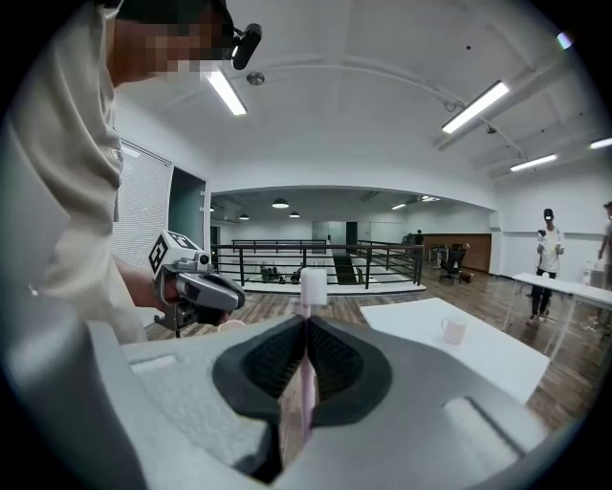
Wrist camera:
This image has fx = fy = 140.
1. Which is farther out, point (434,221) or point (414,125)?
point (434,221)
2. What's the range from the camera to point (258,204)?
21.9 ft
3. what is distance of point (273,139) to the camera
8.2 ft
4. Quick one: point (317,206) nearer the lens than point (356,147)? Reply YES or NO.
NO
5. Give me the range from the camera to point (411,129).
7.5 ft
